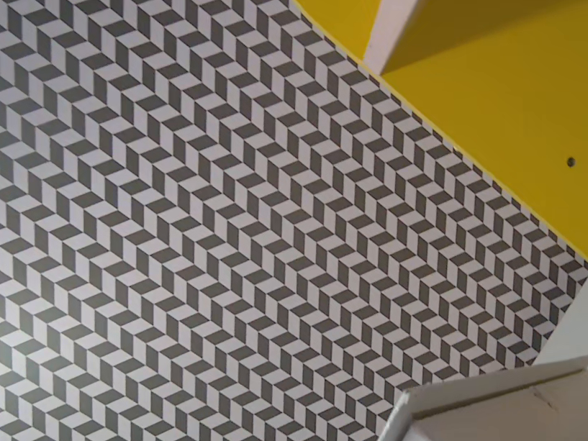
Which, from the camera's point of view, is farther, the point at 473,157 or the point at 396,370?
the point at 396,370

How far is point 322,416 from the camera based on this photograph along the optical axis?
67.3 centimetres

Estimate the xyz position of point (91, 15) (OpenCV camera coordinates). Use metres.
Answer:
(-0.250, -0.233, 0.658)

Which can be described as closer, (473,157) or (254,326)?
(473,157)

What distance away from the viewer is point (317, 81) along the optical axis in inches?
26.65

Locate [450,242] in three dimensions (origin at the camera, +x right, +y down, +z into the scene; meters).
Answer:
(0.230, 0.033, 0.688)

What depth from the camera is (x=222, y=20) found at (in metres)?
0.669

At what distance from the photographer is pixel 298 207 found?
67.3 centimetres

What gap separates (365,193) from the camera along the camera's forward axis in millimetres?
680

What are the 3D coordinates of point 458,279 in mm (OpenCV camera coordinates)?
(244, 83, 687)

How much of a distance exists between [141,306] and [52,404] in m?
0.169

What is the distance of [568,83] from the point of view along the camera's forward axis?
11.65 inches

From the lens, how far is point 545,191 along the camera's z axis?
0.301m

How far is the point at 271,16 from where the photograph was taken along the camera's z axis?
2.211 feet

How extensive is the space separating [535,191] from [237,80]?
45.6 centimetres

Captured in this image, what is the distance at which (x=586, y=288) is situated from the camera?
2.032 feet

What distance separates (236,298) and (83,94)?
0.311m

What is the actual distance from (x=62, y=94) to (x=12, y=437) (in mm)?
423

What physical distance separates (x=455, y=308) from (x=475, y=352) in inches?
2.81

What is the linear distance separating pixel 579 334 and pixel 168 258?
1.780 feet

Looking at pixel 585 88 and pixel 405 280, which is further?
pixel 405 280
